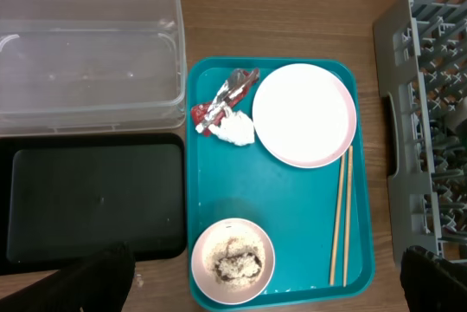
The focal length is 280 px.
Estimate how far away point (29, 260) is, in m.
0.403
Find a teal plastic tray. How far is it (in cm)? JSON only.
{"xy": [244, 185], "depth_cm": 47.1}
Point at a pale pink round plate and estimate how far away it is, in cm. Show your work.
Position in the image: (303, 104)
Endpoints: (266, 77), (342, 153)
Span in pixels = √((342 − 266)² + (153 − 77)²) = 107 px
Actual span ≈ 18.5 cm
Distance = focal length × actual span ÷ span in pixels = 280 × 18.5 ÷ 107 = 48.4 cm
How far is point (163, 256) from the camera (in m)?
0.431
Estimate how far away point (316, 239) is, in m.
0.477
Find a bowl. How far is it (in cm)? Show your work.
Position in the image: (230, 228)
Endpoints: (191, 261), (274, 261)
Span in pixels = 274 − 191 = 83 px
Actual span ≈ 12.1 cm
Distance = focal length × actual span ÷ span in pixels = 280 × 12.1 ÷ 83 = 40.8 cm
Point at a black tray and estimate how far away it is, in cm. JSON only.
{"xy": [88, 191], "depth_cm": 43.1}
